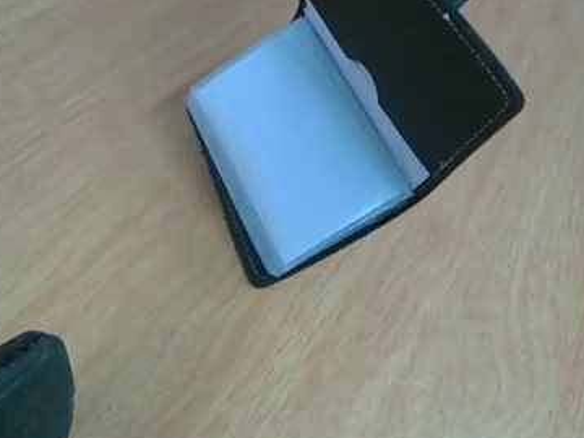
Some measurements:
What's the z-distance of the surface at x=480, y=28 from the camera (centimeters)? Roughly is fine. Approximately 46 centimeters.
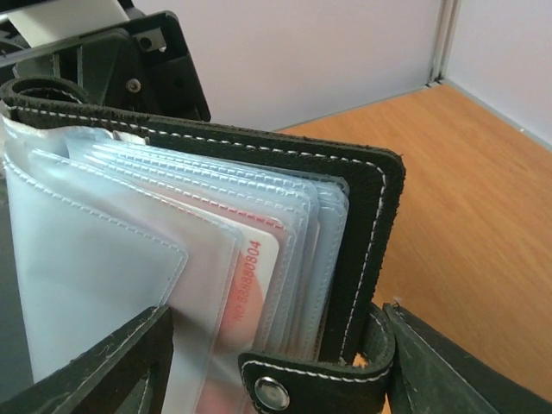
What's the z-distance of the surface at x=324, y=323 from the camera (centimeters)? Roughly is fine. Approximately 9 centimeters.
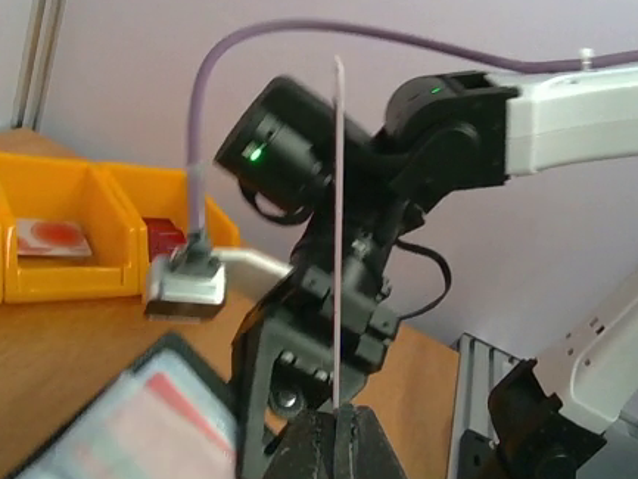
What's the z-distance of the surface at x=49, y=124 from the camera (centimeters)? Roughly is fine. Approximately 88 centimeters.
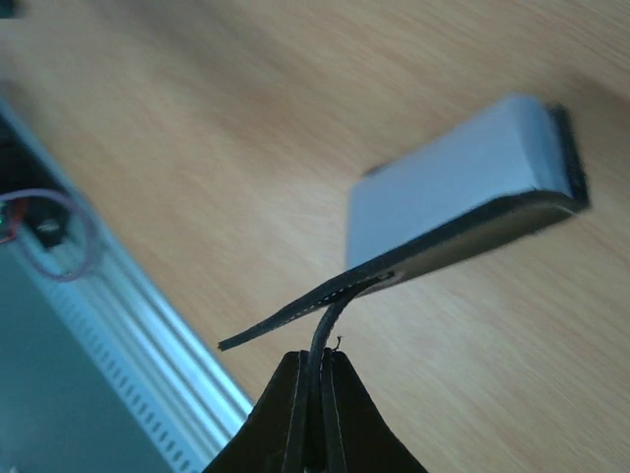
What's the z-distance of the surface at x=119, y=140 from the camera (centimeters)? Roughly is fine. Approximately 33 centimeters.
